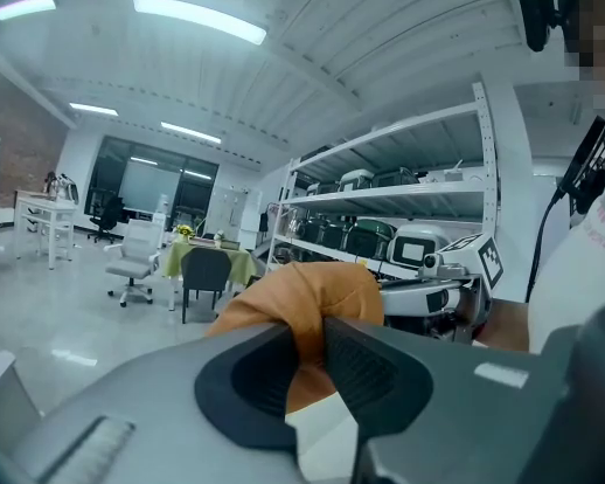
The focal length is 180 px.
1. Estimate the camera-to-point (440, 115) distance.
66 cm
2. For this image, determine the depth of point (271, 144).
332 cm
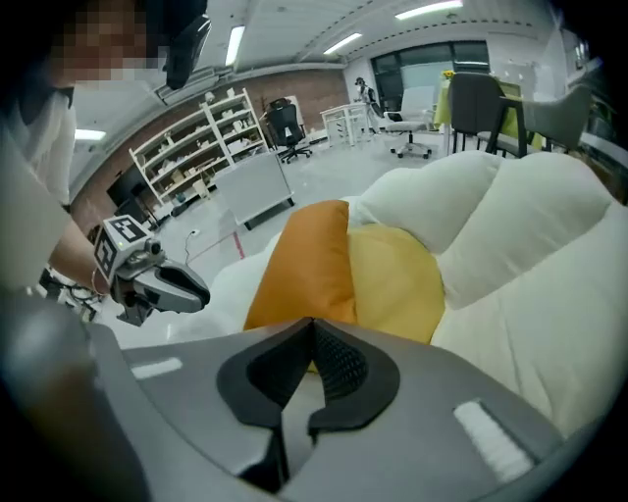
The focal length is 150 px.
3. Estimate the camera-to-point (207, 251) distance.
107 cm
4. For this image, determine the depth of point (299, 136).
237 cm
